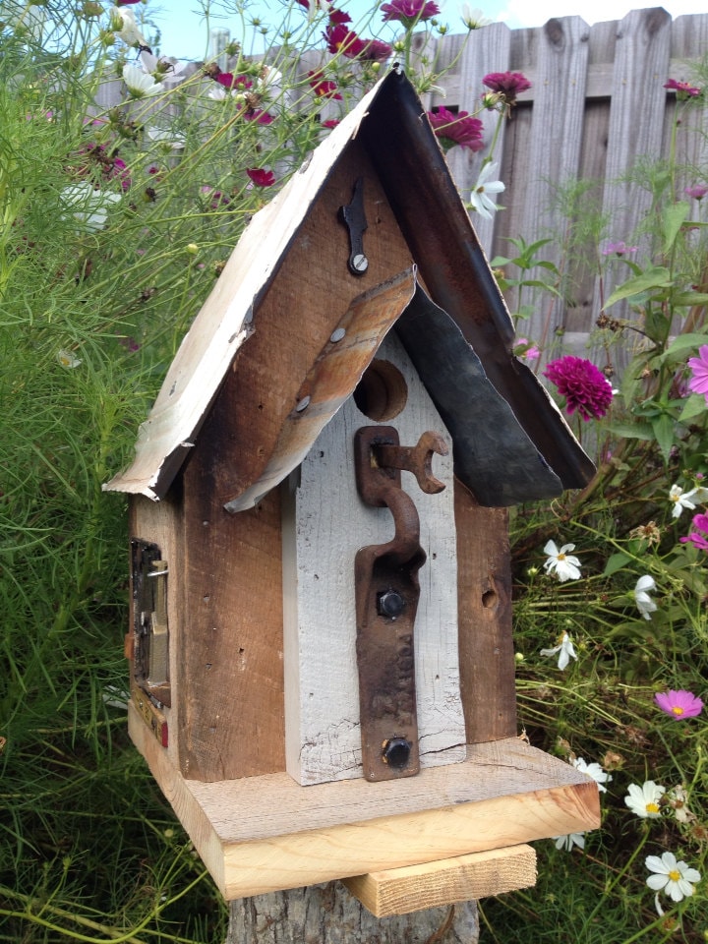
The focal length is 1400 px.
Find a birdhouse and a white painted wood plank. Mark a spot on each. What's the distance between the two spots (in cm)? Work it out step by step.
Birdhouse: pixel (348, 547), depth ≈ 72.5 cm
White painted wood plank: pixel (330, 598), depth ≈ 72.2 cm
Gap across the image ≈ 2.8 cm
Depth gap = 72.5 - 72.2 = 0.3 cm
Total distance = sqrt(gap across the image^2 + depth gap^2) = sqrt(2.8^2 + 0.3^2) = 2.8 cm
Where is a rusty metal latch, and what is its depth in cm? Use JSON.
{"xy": [389, 600], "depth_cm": 72.0}
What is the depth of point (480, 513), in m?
0.795
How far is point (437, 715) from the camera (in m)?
0.747
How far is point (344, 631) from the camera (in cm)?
72.4
